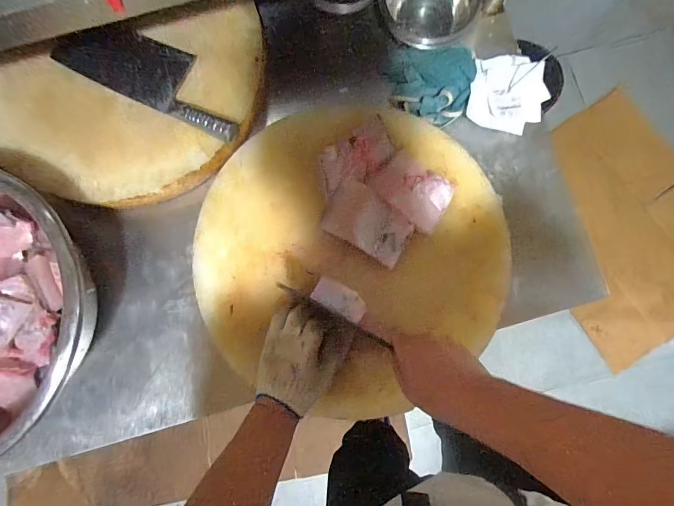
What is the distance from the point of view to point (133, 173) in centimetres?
53.3

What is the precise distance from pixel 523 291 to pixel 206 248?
0.481 meters

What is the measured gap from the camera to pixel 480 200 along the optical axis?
0.562m

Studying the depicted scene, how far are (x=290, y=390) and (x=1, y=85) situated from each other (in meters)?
0.639

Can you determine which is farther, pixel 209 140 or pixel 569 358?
pixel 569 358

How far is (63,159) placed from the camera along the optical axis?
537mm

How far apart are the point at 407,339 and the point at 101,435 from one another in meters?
0.487

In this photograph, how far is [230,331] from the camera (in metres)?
0.544

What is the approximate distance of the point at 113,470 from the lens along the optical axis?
4.101 feet

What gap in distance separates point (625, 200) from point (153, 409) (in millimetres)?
1577

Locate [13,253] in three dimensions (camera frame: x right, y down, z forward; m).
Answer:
(-0.490, 0.000, 0.556)

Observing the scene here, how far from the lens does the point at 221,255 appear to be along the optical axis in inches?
21.60

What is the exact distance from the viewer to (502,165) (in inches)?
23.64

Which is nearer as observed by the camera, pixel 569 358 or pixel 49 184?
pixel 49 184

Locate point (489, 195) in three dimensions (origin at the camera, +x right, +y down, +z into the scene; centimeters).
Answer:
(23.3, -8.7, 56.0)

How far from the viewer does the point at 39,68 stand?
1.869 feet

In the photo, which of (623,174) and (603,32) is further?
(603,32)

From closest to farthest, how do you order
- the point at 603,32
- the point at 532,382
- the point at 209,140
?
the point at 209,140 < the point at 532,382 < the point at 603,32

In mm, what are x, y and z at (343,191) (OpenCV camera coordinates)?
(10, -92, 551)

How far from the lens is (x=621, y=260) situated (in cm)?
131.2

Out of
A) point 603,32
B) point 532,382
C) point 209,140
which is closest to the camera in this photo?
point 209,140

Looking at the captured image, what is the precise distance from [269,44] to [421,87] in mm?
265

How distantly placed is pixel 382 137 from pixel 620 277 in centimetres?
124.3
